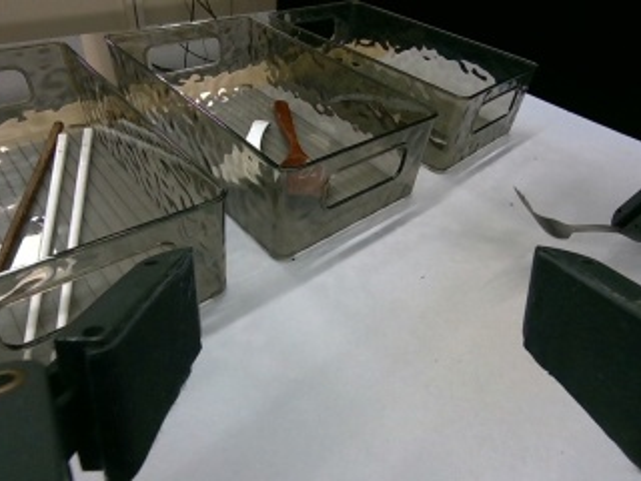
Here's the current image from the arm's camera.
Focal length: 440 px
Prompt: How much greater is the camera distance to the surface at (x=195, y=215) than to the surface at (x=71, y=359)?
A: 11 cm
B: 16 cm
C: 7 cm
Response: B

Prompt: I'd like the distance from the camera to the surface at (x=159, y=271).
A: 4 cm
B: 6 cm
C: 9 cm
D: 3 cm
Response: C

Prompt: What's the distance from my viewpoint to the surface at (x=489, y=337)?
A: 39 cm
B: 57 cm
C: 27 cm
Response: C

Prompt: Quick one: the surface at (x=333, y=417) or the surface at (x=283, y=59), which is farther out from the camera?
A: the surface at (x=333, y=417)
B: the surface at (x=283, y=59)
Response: B

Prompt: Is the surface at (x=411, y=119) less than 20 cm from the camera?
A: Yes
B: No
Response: B

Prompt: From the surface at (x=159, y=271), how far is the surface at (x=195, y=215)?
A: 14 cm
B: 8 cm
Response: A

